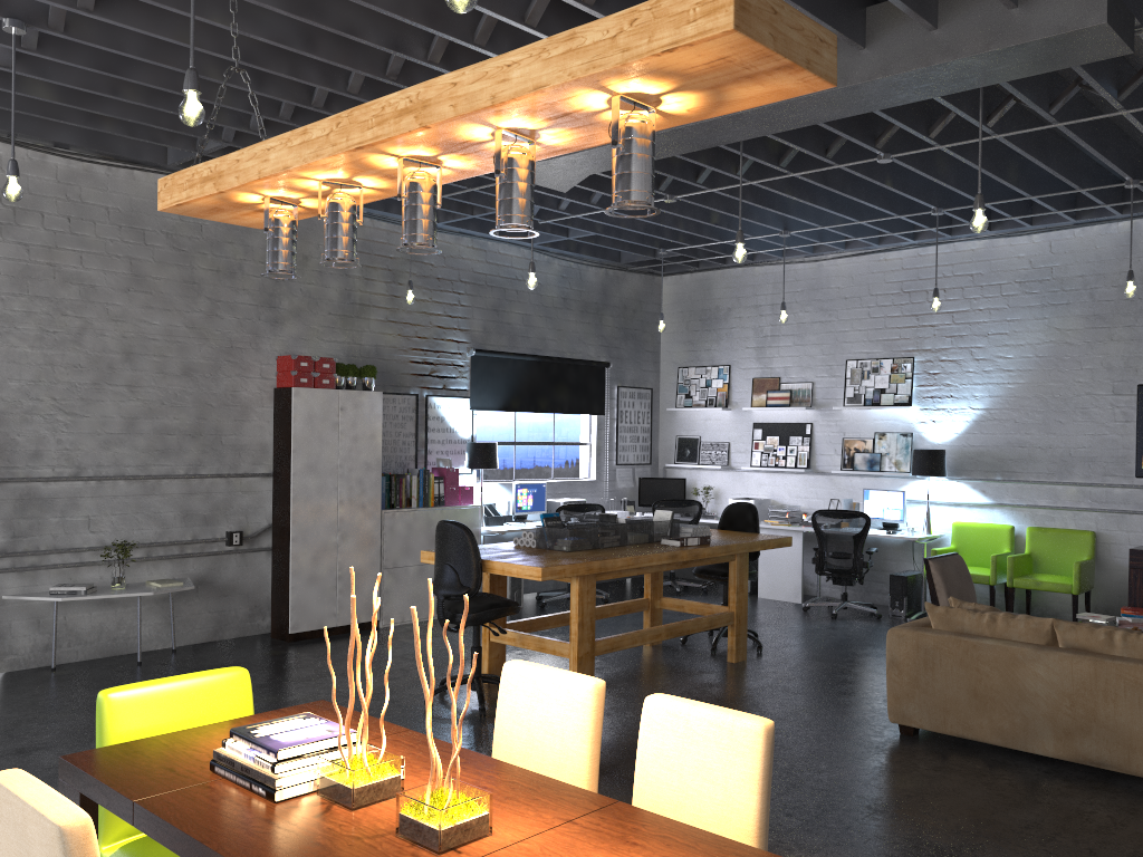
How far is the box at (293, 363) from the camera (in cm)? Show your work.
Edge pixels: (276, 363), (314, 364)
Real size ≈ 30.7 cm
Size in pixels = √((314 − 276)² + (364 − 363)²) = 38 px
Focal length ≈ 990 px
Distance = focal length × real size ÷ size in pixels = 990 × 30.7 ÷ 38 = 799.8 cm
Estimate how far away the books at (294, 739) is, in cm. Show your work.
Edge pixels: (230, 731), (344, 739)
Real size ≈ 30.7 cm
Size in pixels = √((344 − 230)² + (739 − 731)²) = 114 px
Distance = focal length × real size ÷ size in pixels = 990 × 30.7 ÷ 114 = 266.6 cm
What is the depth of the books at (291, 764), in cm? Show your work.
Edge pixels: (221, 747), (341, 758)
Real size ≈ 32.1 cm
Size in pixels = √((341 − 221)² + (758 − 747)²) = 121 px
Distance = focal length × real size ÷ size in pixels = 990 × 32.1 ÷ 121 = 262.6 cm
